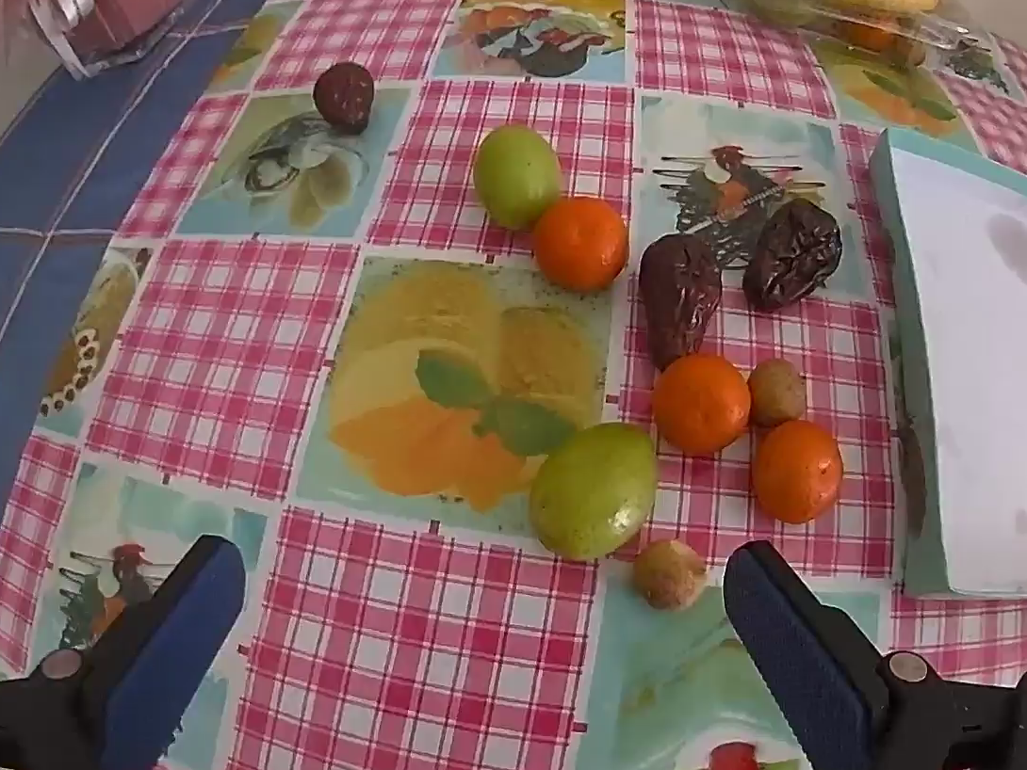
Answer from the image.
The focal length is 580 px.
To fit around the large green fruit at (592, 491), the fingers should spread 4.0 cm.
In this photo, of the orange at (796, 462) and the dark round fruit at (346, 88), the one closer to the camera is the orange.
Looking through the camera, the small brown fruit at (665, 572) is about 16.6 cm away.
